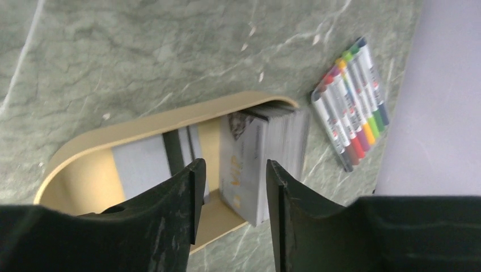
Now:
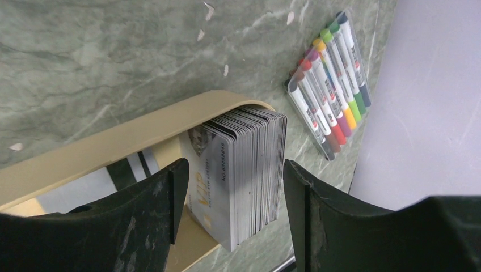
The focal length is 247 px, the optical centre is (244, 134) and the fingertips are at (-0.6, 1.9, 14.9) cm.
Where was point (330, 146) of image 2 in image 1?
[349, 158]
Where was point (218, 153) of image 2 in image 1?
[253, 135]
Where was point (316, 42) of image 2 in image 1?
[338, 61]
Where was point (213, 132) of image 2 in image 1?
[251, 117]
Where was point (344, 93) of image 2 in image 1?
[362, 108]
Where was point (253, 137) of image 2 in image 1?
[283, 125]
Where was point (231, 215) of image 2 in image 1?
[259, 195]
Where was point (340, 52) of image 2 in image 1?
[359, 71]
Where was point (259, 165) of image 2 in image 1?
[285, 151]
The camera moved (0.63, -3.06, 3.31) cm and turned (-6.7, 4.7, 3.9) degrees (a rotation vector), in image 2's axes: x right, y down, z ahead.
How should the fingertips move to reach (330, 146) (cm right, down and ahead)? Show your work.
In image 1: (349, 158)
Lens distortion: small
With the camera's turn undone = (349, 158) rotated by (6.7, -4.7, -3.9) degrees = (326, 122)
Shift in y = 122 - 146 = -24 px
Pixels from centre = 122 - 134 = -12 px
Depth = (focal length * move down - pixels from centre * move ahead) / shift = (247 * (-3.06) - (-12) * 3.31) / (-24) = (-755.82 - (-39.72)) / (-24) = -716.1 / (-24) = 29.8 cm
Right of the camera = (x - centre x) * depth / focal length = (330 - 244) * 29.8 / 247 = 10.4 cm
Down from the camera = (y - centre y) * depth / focal length = (146 - 134) * 29.8 / 247 = 1.4 cm
Offset = (right, down, depth) - fingertips = (10.4, 1.4, 29.8) - (-0.6, 1.9, 14.9) = (11.0, -0.5, 14.9) cm
Is that point where the fingertips would close? no
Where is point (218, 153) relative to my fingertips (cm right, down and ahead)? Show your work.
In image 1: (253, 135)
Lens distortion: small
With the camera's turn undone = (253, 135) rotated by (6.7, -4.7, -3.9) degrees = (232, 106)
Shift in y = 106 - 153 = -47 px
Pixels from centre = 106 - 134 = -28 px
Depth = (focal length * move down - pixels from centre * move ahead) / shift = (247 * (-3.06) - (-28) * 3.31) / (-47) = (-755.82 - (-92.68)) / (-47) = -663.14 / (-47) = 14.1 cm
Right of the camera = (x - centre x) * depth / focal length = (218 - 244) * 14.1 / 247 = -1.5 cm
Down from the camera = (y - centre y) * depth / focal length = (153 - 134) * 14.1 / 247 = 1.1 cm
Offset = (right, down, depth) - fingertips = (-1.5, 1.1, 14.1) - (-0.6, 1.9, 14.9) = (-0.9, -0.8, -0.8) cm
Is that point where the fingertips would close? maybe
